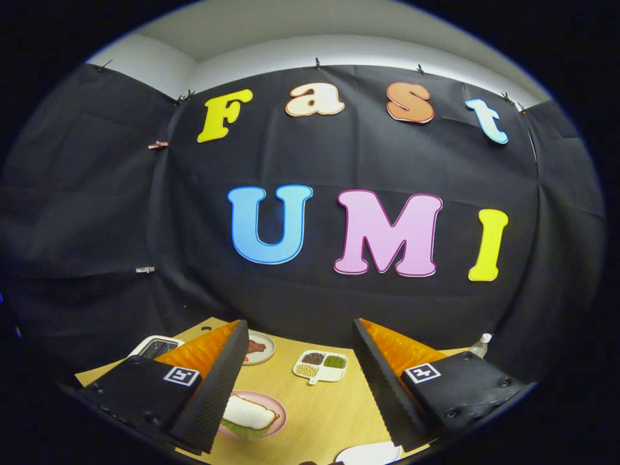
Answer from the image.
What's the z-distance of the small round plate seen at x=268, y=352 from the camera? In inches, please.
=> 23.1in
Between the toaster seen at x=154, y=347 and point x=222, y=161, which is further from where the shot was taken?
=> Point x=222, y=161
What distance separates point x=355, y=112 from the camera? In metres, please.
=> 0.665m
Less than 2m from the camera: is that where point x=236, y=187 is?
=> Yes
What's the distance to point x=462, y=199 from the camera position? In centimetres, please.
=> 57.4cm
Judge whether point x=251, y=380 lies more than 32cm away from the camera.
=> Yes
